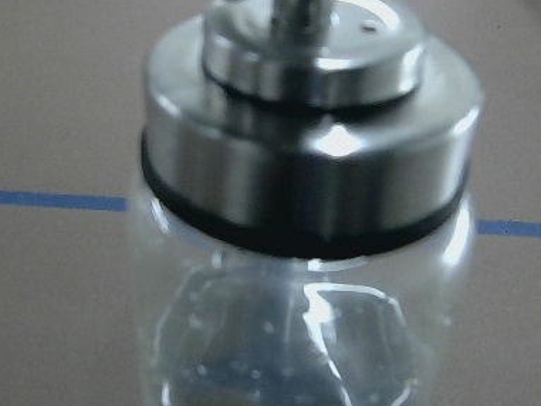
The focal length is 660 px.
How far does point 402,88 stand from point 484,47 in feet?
1.44

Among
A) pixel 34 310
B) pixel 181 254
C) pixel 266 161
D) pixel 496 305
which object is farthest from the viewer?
pixel 496 305

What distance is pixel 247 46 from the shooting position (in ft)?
0.28

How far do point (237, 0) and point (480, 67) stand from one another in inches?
16.33

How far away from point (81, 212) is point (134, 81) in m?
0.13

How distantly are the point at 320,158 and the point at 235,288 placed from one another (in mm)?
34

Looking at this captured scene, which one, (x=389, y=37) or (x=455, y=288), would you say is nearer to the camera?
(x=389, y=37)

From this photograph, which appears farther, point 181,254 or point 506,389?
point 506,389

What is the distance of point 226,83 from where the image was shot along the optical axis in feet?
0.29

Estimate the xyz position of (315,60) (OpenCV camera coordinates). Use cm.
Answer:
(0.6, -1.9, 8.5)

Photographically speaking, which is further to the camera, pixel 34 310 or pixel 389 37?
pixel 34 310

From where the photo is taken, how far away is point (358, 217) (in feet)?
0.29

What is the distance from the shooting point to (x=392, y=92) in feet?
0.29

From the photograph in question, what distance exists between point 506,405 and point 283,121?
0.677 feet

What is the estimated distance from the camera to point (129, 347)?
25.8 centimetres

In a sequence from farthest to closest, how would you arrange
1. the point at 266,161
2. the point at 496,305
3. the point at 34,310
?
1. the point at 496,305
2. the point at 34,310
3. the point at 266,161

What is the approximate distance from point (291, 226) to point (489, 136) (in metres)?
0.34

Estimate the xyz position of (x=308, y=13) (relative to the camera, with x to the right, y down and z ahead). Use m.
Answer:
(0.005, -0.027, 0.092)

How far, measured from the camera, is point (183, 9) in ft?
1.68

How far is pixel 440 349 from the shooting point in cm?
27.0

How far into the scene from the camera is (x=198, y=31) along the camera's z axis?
4.02 inches

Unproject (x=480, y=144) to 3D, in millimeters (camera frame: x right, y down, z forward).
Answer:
(123, -35, 390)

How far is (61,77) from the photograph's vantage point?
1.371ft
